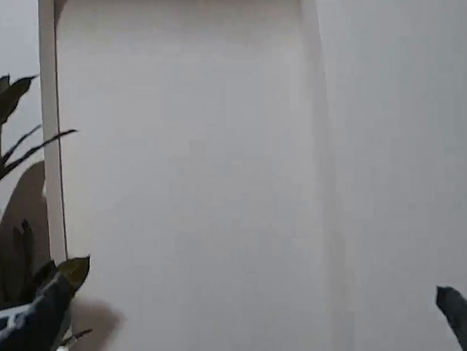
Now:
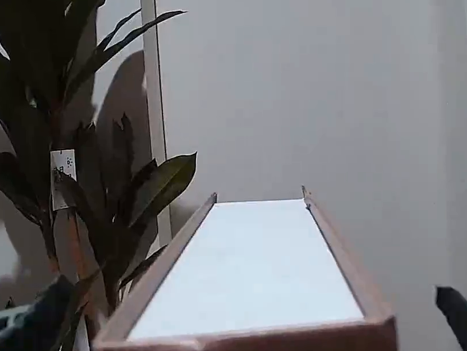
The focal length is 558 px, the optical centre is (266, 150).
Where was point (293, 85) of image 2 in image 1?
[184, 187]
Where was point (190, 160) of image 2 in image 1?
[84, 262]
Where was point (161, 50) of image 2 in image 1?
[62, 163]
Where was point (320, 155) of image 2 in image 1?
[210, 250]
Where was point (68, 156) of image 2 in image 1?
out of view
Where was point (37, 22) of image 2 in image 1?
out of view
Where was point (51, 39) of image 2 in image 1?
out of view
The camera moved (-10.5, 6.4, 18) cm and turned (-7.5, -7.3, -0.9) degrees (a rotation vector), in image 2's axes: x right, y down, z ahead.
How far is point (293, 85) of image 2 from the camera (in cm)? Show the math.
Same point in image 1: (184, 187)
Lens distortion: small
Without the rotation = (184, 187) rotated by (7.5, 7.3, 0.9) degrees = (256, 113)
Shift in x = 256 - 293 = -37 px
Pixels from centre = 256 - 266 = -10 px
Depth = (focal length · move right - pixels from centre · move ahead) / shift = (558 · (-10.5) - (-10) · 18) / (-37) = (-5859 - (-180)) / (-37) = -5679 / (-37) = 153.5 cm
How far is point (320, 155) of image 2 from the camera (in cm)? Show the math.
Same point in image 1: (210, 250)
Lens distortion: small
Without the rotation = (210, 250) rotated by (7.5, 7.3, 0.9) degrees = (281, 175)
Shift in x = 281 - 320 = -39 px
Pixels from centre = 281 - 266 = 15 px
Depth = (focal length · move right - pixels from centre · move ahead) / shift = (558 · (-10.5) - 15 · 18) / (-39) = (-5859 - 270) / (-39) = -6129 / (-39) = 157.2 cm
